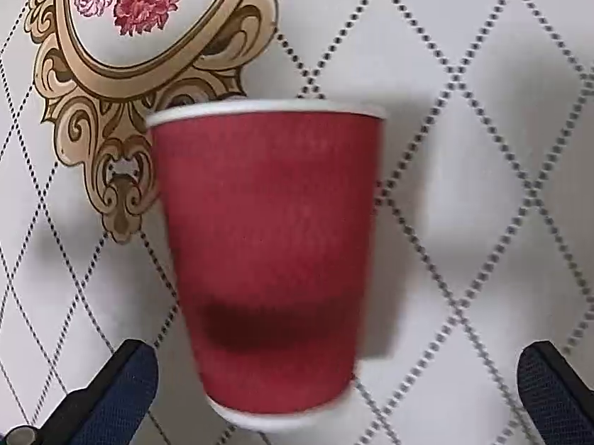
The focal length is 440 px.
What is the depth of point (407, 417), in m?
0.18
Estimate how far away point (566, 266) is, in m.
0.17
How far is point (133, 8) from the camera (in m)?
0.21
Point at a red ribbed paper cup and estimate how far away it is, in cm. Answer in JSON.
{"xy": [266, 187], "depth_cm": 11.3}
